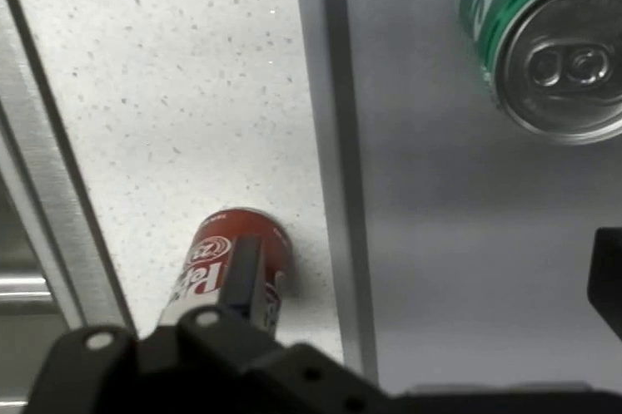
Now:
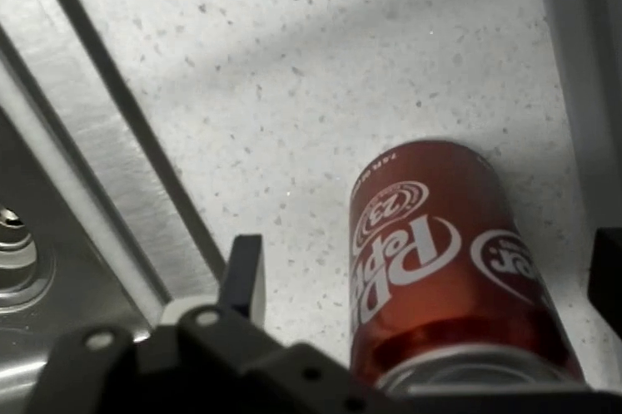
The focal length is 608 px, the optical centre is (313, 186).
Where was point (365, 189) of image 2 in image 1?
[202, 231]
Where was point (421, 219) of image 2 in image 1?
[217, 264]
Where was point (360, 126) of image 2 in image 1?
[210, 191]
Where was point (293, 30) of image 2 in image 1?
[177, 127]
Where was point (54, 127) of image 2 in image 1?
[10, 142]
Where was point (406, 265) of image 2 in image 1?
[196, 290]
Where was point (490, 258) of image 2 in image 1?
hidden
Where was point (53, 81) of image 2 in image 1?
[16, 117]
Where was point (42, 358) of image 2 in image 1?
out of view
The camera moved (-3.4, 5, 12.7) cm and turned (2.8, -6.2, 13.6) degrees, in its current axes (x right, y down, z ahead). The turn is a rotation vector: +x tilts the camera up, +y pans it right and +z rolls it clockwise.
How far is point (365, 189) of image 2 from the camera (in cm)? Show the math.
In image 1: (202, 231)
Lens distortion: small
Corrected for the turn = (202, 231) rotated by (-2.8, 6.2, -13.6) degrees = (285, 277)
Disparity in y = 277 - 189 = 88 px
Pixels from centre = 277 - 186 = 91 px
Depth = (focal length * move down - pixels from centre * move ahead) / disparity = (608 * 5 - 91 * 12.7) / 88 = (3040 - 1155.7) / 88 = 1884.3 / 88 = 21.4 cm
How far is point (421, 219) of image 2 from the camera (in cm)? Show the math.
In image 1: (217, 264)
Lens distortion: small
Corrected for the turn = (217, 264) rotated by (-2.8, 6.2, -13.6) degrees = (307, 306)
Disparity in x = 307 - 421 = -114 px
Pixels from centre = 307 - 313 = -6 px
Depth = (focal length * move right - pixels from centre * move ahead) / disparity = (608 * (-3.4) - (-6) * 12.7) / (-114) = (-2067.2 - (-76.2)) / (-114) = -1991 / (-114) = 17.5 cm
